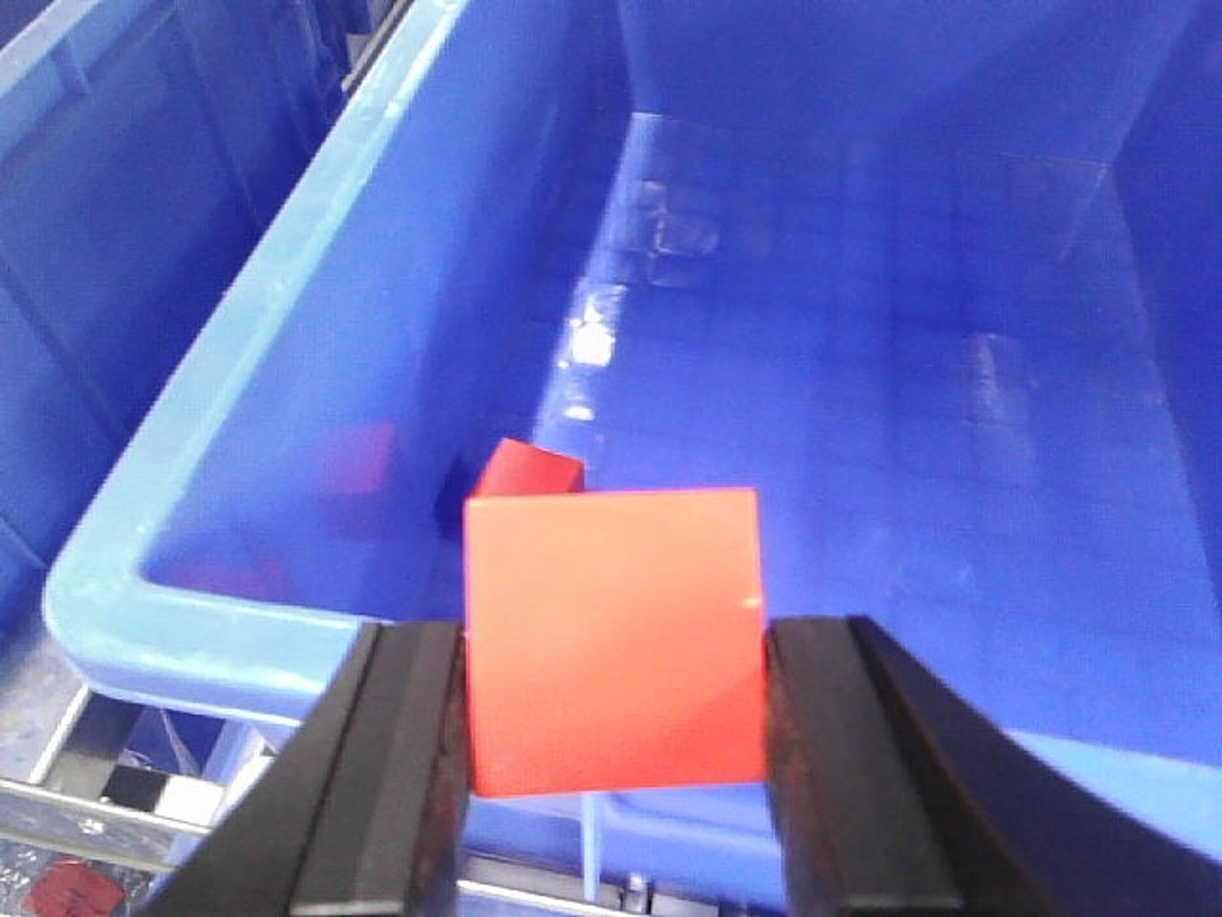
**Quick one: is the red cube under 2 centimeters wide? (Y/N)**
N

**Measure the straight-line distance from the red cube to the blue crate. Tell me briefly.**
11.2 centimeters

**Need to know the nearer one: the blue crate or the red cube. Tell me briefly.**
The closer one is the red cube.

